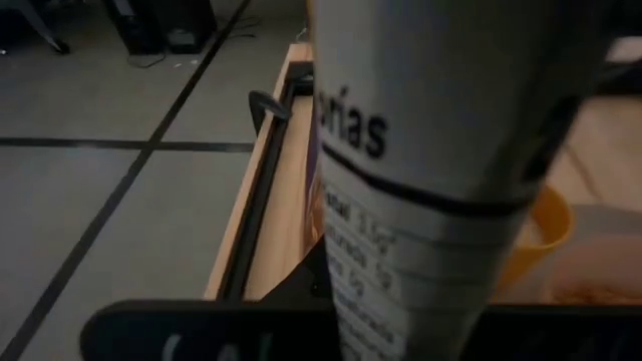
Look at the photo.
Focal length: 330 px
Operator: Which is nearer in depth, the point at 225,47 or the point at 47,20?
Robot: the point at 225,47
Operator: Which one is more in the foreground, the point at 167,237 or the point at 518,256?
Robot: the point at 518,256
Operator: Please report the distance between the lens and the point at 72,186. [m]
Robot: 1.58 meters
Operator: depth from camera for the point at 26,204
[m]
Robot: 1.52 meters
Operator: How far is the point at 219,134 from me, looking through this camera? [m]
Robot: 1.77 meters
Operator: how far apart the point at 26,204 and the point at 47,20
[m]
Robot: 2.36 meters
